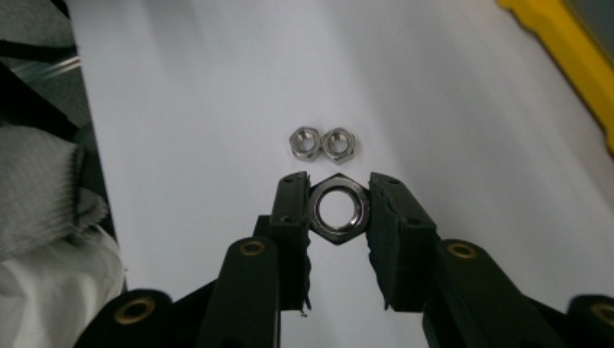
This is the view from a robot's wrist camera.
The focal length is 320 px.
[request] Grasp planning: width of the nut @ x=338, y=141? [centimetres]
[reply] Best guess: 2.0 cm.
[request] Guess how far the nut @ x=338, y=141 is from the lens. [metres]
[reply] I'd say 0.221 m.
